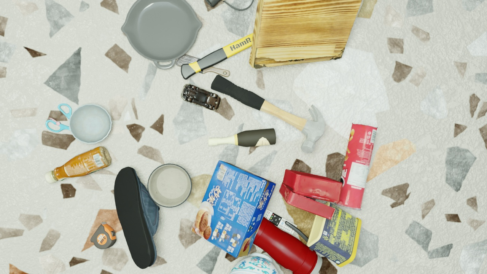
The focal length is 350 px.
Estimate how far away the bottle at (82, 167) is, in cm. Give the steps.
Opposite edges: (46, 179), (109, 154)
Real size across the view ≈ 18.3 cm
Apparent size = √((109 − 46)² + (179 − 154)²) = 68 px
Depth = focal length × real size / apparent size = 350 × 18.3 / 68 = 94.2 cm
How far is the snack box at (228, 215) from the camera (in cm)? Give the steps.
Opposite edges: (248, 171), (217, 247)
Real size across the view ≈ 21.3 cm
Apparent size = √((248 − 217)² + (247 − 171)²) = 82 px
Depth = focal length × real size / apparent size = 350 × 21.3 / 82 = 90.9 cm
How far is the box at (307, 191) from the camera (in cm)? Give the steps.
Opposite edges: (282, 182), (338, 201)
Real size across the view ≈ 15.6 cm
Apparent size = √((338 − 282)² + (201 − 182)²) = 59 px
Depth = focal length × real size / apparent size = 350 × 15.6 / 59 = 92.5 cm
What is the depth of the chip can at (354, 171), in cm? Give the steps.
Opposite edges: (365, 125), (347, 207)
Real size across the view ≈ 23.2 cm
Apparent size = √((365 − 347)² + (207 − 125)²) = 84 px
Depth = focal length × real size / apparent size = 350 × 23.2 / 84 = 96.7 cm
